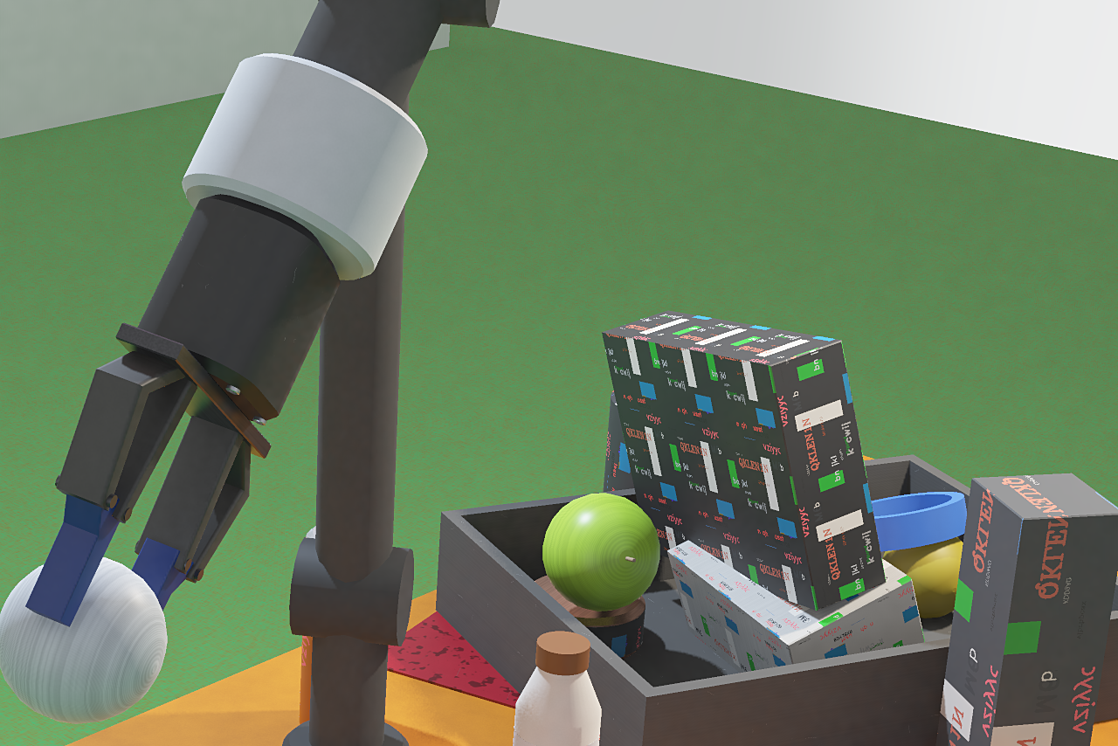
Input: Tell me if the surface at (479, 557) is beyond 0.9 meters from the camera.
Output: yes
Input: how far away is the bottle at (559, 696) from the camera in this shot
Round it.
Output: approx. 1.3 meters
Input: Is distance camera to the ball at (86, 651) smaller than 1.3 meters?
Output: yes
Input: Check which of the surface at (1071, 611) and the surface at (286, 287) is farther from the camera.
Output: the surface at (1071, 611)
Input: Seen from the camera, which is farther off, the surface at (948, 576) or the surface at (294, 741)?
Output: the surface at (948, 576)
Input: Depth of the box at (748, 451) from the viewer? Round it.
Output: approx. 1.5 meters
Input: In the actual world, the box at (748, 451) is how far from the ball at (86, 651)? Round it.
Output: approx. 0.8 meters
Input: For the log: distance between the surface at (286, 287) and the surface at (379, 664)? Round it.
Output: approx. 0.6 meters
